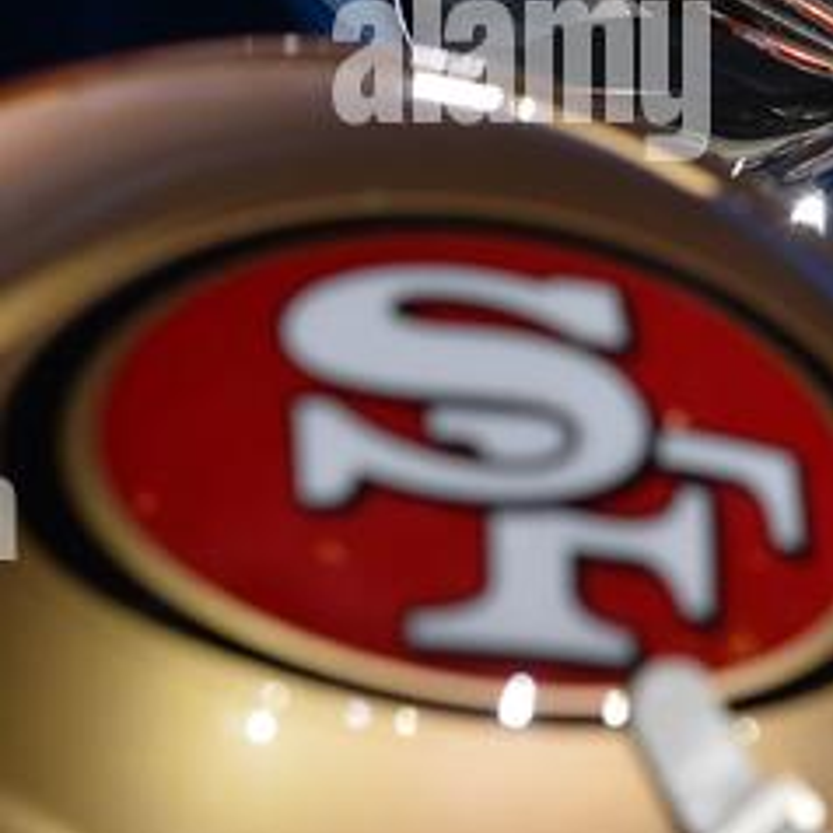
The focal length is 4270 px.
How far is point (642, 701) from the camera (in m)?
0.684
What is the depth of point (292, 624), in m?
0.679
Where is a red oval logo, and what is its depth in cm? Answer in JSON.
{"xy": [484, 467], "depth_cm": 69.7}
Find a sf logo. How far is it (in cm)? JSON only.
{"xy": [519, 446], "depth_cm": 70.1}
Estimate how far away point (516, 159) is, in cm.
75.1
